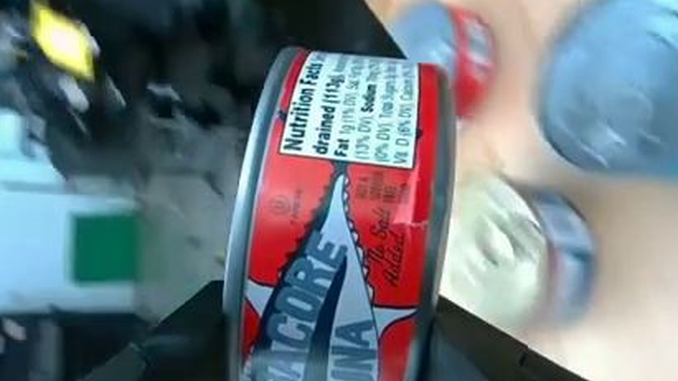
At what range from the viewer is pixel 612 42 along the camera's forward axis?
206mm

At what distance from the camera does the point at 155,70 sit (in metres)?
0.178

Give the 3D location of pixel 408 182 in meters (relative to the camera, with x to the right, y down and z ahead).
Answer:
(0.010, -0.001, 0.085)

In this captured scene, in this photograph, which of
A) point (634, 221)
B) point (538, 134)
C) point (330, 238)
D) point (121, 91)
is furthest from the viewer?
point (538, 134)

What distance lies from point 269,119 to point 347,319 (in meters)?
0.035

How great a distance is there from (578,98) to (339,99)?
157 millimetres

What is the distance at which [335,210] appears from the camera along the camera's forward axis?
0.275 ft

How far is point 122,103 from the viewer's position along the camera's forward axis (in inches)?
6.70

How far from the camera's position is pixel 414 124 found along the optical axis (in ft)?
0.292

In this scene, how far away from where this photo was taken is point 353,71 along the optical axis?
97mm

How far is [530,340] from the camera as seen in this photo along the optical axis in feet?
1.019

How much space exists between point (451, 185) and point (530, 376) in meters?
0.032

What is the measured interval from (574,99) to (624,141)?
0.084 feet

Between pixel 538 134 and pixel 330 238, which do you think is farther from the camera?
pixel 538 134

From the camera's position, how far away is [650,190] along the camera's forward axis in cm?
26.2

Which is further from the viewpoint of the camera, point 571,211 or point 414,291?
point 571,211

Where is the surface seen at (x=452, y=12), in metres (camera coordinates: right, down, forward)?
(0.071, -0.113, 0.354)
